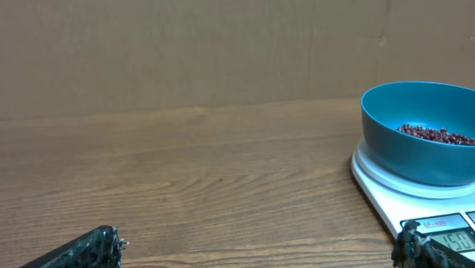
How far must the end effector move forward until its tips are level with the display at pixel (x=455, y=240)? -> 5.4 inches more.
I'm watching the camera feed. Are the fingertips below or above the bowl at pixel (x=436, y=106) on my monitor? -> The fingertips appear below the bowl at pixel (x=436, y=106) in the shot.
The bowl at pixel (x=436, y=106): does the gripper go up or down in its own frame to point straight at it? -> For pointing at the bowl at pixel (x=436, y=106), the required vertical shift in the gripper's frame is down.
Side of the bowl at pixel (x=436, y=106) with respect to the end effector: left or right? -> I'm going with right.
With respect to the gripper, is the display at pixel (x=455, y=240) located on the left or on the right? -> Right, that's it.
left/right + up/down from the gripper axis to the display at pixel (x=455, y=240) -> It's 7.4 inches to the right and 5.4 inches down in the gripper's frame.
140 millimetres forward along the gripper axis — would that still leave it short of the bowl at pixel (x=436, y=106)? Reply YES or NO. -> YES.
